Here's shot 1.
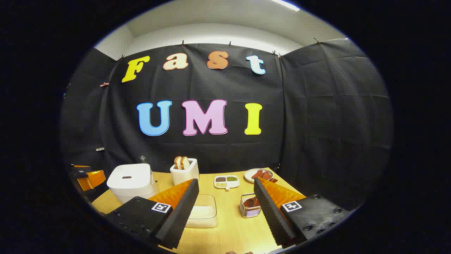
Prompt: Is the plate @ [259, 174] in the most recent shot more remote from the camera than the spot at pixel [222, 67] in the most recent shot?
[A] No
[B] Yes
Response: A

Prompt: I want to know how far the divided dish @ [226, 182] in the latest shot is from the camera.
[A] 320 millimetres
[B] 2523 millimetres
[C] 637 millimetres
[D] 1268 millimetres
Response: C

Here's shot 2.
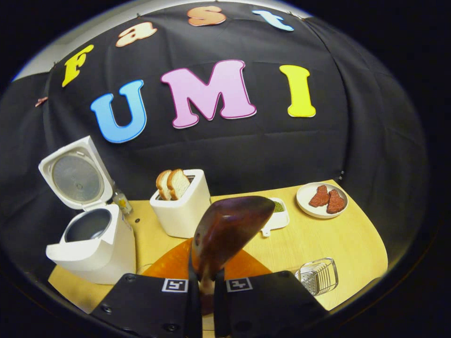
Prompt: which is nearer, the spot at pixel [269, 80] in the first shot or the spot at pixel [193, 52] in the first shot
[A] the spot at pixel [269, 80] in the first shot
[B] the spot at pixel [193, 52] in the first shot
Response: B

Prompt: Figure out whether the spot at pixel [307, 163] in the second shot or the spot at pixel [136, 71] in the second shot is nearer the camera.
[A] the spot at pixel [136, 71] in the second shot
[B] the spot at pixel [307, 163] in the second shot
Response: A

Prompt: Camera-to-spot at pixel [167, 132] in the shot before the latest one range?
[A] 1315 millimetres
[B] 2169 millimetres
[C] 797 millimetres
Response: C

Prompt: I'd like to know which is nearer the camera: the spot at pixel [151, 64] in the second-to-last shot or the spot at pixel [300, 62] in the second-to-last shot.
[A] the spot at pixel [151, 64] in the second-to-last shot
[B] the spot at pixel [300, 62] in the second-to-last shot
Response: A

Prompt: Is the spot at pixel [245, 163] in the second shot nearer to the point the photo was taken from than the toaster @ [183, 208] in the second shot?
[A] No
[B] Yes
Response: A

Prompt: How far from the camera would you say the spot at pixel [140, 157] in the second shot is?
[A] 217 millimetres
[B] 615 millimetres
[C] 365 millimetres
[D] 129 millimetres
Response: B

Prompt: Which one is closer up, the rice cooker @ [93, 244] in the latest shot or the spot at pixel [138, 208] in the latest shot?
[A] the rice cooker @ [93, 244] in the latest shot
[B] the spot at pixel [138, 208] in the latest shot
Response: A

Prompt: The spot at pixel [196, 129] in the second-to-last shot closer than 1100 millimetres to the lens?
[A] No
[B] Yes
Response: B

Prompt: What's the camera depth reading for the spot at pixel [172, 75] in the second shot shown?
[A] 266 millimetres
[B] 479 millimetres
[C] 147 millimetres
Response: B

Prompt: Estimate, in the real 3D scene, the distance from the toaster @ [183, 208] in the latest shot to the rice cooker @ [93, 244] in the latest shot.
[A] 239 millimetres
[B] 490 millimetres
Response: A

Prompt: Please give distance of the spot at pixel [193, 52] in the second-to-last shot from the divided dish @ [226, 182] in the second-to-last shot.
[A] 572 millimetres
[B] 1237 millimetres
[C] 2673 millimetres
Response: B

